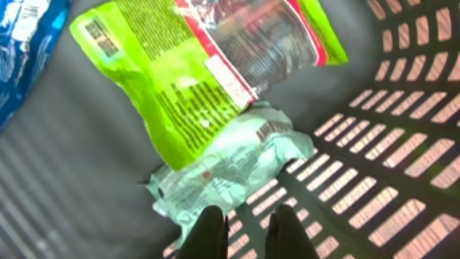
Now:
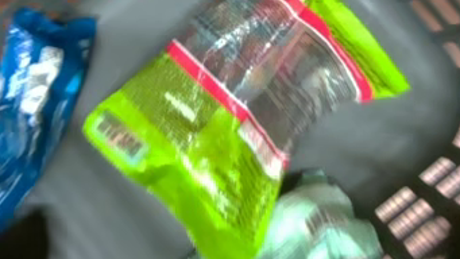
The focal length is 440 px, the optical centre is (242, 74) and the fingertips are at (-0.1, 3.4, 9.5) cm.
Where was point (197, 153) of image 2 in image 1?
[165, 66]
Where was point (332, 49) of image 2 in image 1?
[301, 22]
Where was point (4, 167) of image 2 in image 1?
out of view
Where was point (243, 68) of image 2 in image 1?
[221, 12]
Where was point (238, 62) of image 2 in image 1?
[218, 6]
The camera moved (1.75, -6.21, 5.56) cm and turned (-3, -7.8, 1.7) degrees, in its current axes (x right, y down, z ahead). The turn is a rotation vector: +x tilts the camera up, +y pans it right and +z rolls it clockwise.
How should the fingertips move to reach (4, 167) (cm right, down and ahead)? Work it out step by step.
Same point in image 1: out of view, so can't triangulate
Depth by eye: about 28.6 cm
Right of the camera = (x - centre x) * depth / focal length = (4 - 242) * 28.6 / 440 = -15.5 cm
Down from the camera = (y - centre y) * depth / focal length = (167 - 74) * 28.6 / 440 = 6.0 cm
From the fingertips = (right, down, depth) - fingertips = (-15.5, 6.0, 28.6) - (-0.1, 3.4, 9.5) = (-15.4, 2.6, 19.1) cm
Between the fingers? no
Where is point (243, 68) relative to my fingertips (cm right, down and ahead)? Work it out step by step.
Same point in image 1: (221, 12)
Lens distortion: small
Without the rotation = (221, 12) rotated by (3, 7.8, -1.7) degrees = (279, -12)
Parallax in y = -12 - 68 = -80 px
Pixels from centre = -12 - 74 = -86 px
Depth = (focal length * move down - pixels from centre * move ahead) / parallax = (440 * (-6.21) - (-86) * 5.56) / (-80) = (-2732.4 - (-478.16)) / (-80) = -2254.24 / (-80) = 28.2 cm
Right of the camera = (x - centre x) * depth / focal length = (243 - 242) * 28.2 / 440 = 0.1 cm
Down from the camera = (y - centre y) * depth / focal length = (68 - 74) * 28.2 / 440 = -0.4 cm
From the fingertips = (right, down, depth) - fingertips = (0.1, -0.4, 28.2) - (-0.1, 3.4, 9.5) = (0.2, -3.8, 18.7) cm
Between the fingers? no
